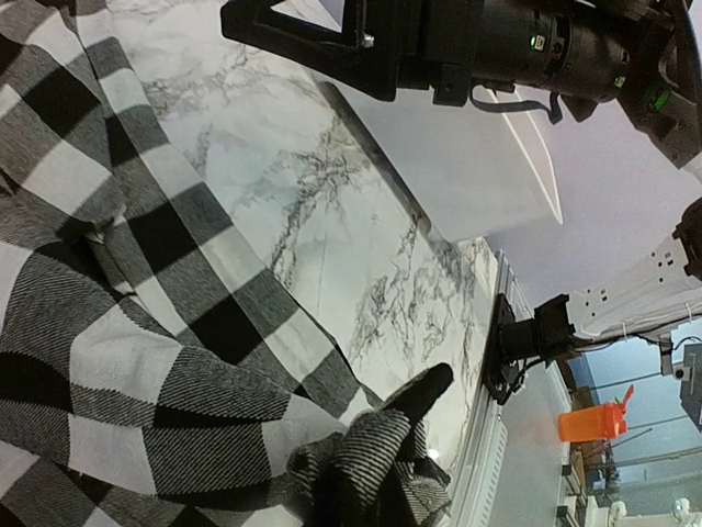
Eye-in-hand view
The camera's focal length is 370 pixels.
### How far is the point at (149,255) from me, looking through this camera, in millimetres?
The point at (149,255) sits about 191 mm away.

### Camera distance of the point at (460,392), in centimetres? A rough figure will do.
Roughly 43 cm from the viewpoint.

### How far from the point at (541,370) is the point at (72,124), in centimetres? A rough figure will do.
approx 85 cm

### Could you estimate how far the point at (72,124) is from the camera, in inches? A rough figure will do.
I'd say 7 in.

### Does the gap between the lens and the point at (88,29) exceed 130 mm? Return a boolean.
true

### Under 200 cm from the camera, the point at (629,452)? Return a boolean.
false

